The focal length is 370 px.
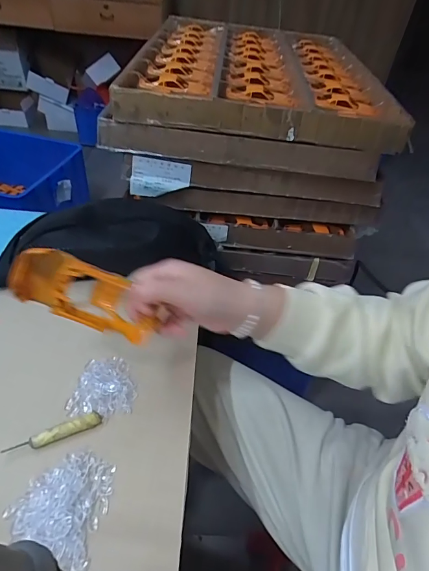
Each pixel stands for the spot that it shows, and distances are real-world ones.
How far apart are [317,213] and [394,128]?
0.608 ft

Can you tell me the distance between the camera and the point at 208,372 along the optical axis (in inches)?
20.70

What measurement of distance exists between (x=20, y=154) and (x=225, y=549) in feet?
6.000

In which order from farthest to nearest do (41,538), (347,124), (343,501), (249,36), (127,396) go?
(249,36), (347,124), (343,501), (127,396), (41,538)

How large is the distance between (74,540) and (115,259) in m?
0.314

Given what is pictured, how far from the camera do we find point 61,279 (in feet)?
1.110

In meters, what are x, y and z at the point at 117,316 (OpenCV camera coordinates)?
(-0.097, 0.031, 0.367)

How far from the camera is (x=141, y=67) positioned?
68.7 cm

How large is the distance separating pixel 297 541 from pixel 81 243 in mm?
465

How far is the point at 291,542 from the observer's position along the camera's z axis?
450 millimetres

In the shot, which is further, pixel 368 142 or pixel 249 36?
pixel 249 36

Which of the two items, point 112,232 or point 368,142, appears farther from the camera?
point 368,142

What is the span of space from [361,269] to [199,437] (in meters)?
0.339

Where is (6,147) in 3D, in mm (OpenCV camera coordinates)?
(-998, -665, 1760)

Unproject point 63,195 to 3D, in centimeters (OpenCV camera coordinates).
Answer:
(-63.2, -37.9, 153.8)

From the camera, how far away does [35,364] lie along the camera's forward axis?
40.3 cm

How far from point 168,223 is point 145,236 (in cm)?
4.4

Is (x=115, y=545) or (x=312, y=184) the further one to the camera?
(x=312, y=184)

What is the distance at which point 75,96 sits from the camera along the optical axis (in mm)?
2433

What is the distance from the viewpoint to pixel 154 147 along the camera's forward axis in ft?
1.957

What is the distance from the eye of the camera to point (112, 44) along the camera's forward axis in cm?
240.0

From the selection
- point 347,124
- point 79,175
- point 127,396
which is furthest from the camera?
point 79,175

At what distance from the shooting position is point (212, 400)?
1.692 ft
